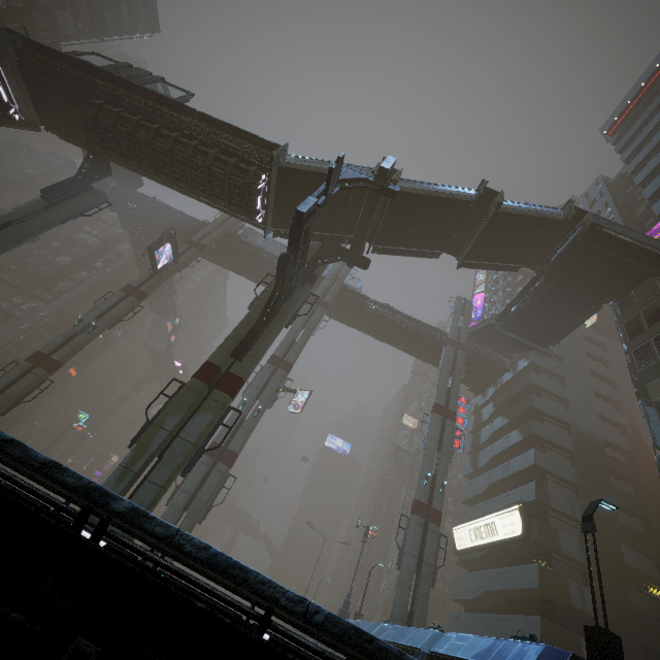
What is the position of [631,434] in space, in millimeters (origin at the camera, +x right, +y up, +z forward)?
(29650, -10289, 32438)

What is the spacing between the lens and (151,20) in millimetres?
45469

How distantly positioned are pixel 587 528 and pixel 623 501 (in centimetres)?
2451

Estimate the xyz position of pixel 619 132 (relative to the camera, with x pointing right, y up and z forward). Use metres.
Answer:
(31.09, 21.23, 35.47)

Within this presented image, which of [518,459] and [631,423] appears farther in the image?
[631,423]

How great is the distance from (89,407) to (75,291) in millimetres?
26884

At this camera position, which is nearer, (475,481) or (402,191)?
(402,191)

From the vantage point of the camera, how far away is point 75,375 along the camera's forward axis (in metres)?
61.3

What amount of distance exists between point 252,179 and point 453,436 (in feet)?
84.7

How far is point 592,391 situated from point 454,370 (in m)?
15.5

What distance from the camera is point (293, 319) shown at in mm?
19359

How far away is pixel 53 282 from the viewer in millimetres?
52281

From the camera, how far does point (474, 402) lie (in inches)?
1756

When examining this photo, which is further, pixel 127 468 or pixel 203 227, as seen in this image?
pixel 203 227

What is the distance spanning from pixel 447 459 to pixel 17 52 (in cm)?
4187

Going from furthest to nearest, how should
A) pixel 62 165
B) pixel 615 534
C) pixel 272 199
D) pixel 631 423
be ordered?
pixel 62 165
pixel 631 423
pixel 615 534
pixel 272 199

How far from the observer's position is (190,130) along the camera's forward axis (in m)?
19.3

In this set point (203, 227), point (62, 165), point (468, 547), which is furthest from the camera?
point (62, 165)

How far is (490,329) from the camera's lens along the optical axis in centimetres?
3278

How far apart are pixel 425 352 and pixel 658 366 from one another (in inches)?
870

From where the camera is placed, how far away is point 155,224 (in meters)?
43.8

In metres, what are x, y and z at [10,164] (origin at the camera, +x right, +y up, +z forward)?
(-65.83, 34.14, 68.06)

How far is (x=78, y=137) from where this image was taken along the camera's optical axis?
75.0 ft
